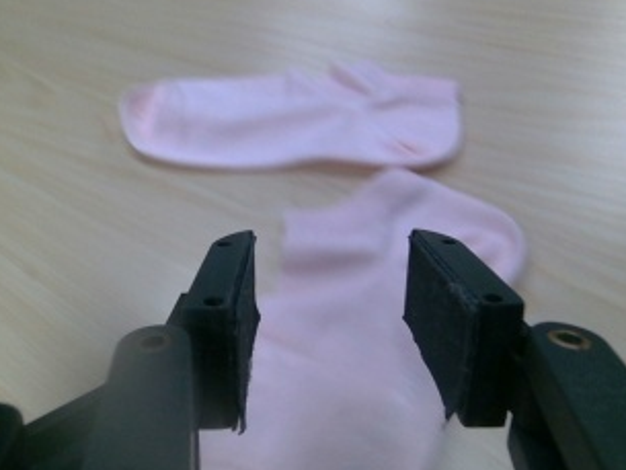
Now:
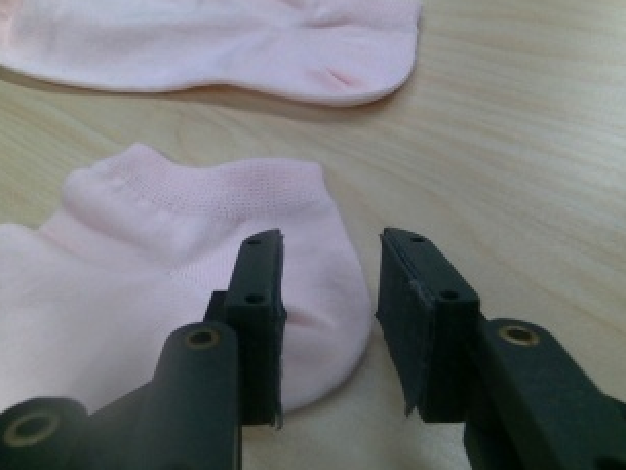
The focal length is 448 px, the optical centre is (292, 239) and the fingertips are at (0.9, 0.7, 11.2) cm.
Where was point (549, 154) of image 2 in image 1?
[573, 193]
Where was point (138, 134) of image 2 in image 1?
[263, 200]
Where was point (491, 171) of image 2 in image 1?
[531, 208]
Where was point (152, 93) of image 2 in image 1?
[269, 170]
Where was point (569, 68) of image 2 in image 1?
[580, 126]
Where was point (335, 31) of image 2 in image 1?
[396, 110]
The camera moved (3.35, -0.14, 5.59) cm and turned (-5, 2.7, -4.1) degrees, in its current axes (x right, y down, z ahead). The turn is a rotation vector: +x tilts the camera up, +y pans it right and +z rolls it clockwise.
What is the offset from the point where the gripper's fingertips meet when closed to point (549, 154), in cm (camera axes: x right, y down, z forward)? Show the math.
Same point in image 1: (573, 193)
Lens distortion: small
With the camera's turn undone = (573, 193) rotated by (5, -2.7, 4.1) degrees = (551, 174)
Disparity in y = 174 - 154 = 20 px
Pixels from centre = 174 - 239 = -65 px
Depth = (focal length * move down - pixels from centre * move ahead) / disparity = (448 * (-0.14) - (-65) * 5.59) / 20 = (-62.72 - (-363.35)) / 20 = 300.63 / 20 = 15.0 cm
Right of the camera = (x - centre x) * depth / focal length = (549 - 292) * 15.0 / 448 = 8.6 cm
Down from the camera = (y - centre y) * depth / focal length = (154 - 239) * 15.0 / 448 = -2.8 cm
From the fingertips = (right, down, depth) - fingertips = (8.6, -2.8, 15.0) - (0.9, 0.7, 11.2) = (7.7, -3.5, 3.8) cm
Between the fingers? no
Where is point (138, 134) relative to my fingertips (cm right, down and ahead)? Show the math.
Same point in image 1: (263, 200)
Lens distortion: small
With the camera's turn undone = (263, 200) rotated by (5, -2.7, 4.1) degrees = (246, 157)
Disparity in x = 246 - 138 = 108 px
Pixels from centre = 246 - 292 = -46 px
Depth = (focal length * move right - pixels from centre * move ahead) / disparity = (448 * 3.35 - (-46) * 5.59) / 108 = (1500.8 - (-257.14)) / 108 = 1757.94 / 108 = 16.3 cm
Right of the camera = (x - centre x) * depth / focal length = (138 - 292) * 16.3 / 448 = -5.6 cm
Down from the camera = (y - centre y) * depth / focal length = (134 - 239) * 16.3 / 448 = -3.8 cm
From the fingertips = (right, down, depth) - fingertips = (-5.6, -3.8, 16.3) - (0.9, 0.7, 11.2) = (-6.5, -4.5, 5.1) cm
Between the fingers? no
